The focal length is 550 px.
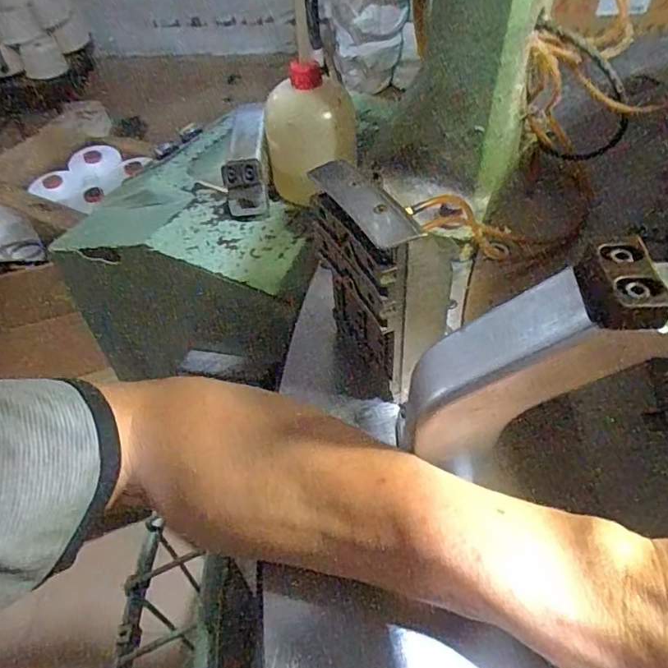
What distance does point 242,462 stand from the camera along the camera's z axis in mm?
266

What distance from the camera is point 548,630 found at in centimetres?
20.0

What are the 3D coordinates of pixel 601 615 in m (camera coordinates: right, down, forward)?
(0.093, 0.098, 0.193)

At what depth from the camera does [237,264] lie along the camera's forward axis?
48.3 centimetres

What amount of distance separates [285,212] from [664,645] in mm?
432

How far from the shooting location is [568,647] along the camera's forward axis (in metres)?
0.197

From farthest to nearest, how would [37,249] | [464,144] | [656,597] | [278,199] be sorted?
[37,249] → [278,199] → [464,144] → [656,597]

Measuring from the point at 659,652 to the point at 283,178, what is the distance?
448 millimetres

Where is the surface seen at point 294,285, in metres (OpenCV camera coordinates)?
(-0.033, -0.041, 0.462)

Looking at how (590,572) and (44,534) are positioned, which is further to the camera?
(44,534)

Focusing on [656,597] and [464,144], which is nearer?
[656,597]

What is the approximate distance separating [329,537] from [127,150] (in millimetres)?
2361

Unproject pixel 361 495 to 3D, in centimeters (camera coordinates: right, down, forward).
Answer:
(1.2, 7.1, 24.5)

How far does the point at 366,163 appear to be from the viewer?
0.477 metres

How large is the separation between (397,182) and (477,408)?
0.292 meters

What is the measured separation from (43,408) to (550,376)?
9.24 inches

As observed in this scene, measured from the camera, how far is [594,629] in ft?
0.632

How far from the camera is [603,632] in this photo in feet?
0.628

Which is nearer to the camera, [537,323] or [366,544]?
[537,323]

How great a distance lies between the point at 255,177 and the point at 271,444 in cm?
30.0

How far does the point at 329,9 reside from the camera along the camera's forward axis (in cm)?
236.3

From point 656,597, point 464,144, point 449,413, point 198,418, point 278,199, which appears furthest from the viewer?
point 278,199

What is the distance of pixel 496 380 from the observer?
215 millimetres
